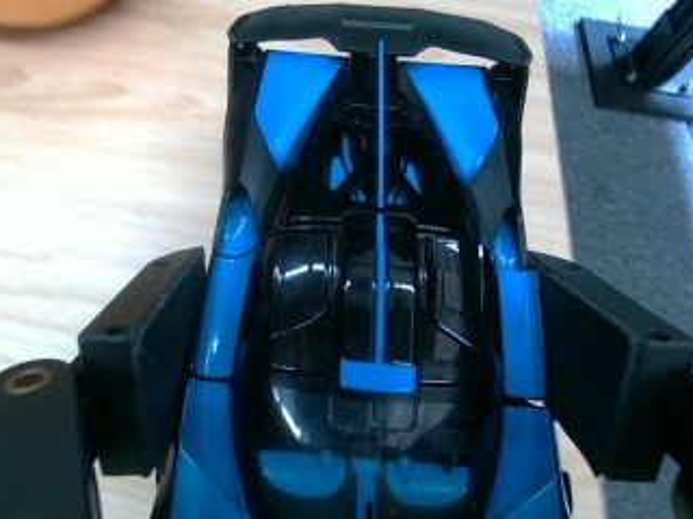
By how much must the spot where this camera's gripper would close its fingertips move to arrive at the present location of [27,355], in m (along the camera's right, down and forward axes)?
(-0.120, 0.030, 0.055)

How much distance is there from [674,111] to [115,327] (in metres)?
1.417

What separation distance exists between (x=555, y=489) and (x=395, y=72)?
0.078m

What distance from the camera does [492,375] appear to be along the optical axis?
0.263 feet

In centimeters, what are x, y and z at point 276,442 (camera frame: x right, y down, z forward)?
(-1.1, 2.9, 7.4)

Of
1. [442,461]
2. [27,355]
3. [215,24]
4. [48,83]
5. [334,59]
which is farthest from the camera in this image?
[215,24]

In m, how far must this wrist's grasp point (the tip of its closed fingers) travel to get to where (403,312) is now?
0.035

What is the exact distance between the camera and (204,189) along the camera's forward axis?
21.0cm

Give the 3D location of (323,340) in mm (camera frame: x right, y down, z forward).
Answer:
(-4, 13, 77)

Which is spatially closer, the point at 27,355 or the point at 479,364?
the point at 479,364

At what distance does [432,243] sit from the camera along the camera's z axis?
84mm

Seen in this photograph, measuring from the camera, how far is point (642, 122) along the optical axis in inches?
45.72

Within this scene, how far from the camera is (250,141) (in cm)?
8.9

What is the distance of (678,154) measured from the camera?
1.135 meters

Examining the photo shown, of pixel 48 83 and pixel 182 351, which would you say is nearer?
pixel 182 351

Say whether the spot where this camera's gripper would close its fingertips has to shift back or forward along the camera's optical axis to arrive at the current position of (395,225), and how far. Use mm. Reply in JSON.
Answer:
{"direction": "back", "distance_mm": 29}

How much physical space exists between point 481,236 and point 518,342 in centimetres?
1.9

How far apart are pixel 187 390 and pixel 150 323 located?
0.015 m

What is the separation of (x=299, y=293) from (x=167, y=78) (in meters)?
0.200

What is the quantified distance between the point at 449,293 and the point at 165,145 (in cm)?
17.9

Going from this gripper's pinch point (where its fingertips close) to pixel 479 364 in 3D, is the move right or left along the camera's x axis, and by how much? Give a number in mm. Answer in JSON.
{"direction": "right", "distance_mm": 22}

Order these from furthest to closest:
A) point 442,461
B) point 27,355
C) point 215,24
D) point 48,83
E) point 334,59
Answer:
point 215,24
point 48,83
point 27,355
point 334,59
point 442,461

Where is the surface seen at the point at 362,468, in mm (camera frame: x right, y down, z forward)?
(2, 32, 73)

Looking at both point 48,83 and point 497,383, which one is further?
point 48,83

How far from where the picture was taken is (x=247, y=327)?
3.11 inches

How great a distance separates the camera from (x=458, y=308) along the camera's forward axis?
0.082 m

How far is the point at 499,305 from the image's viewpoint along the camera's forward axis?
84 mm
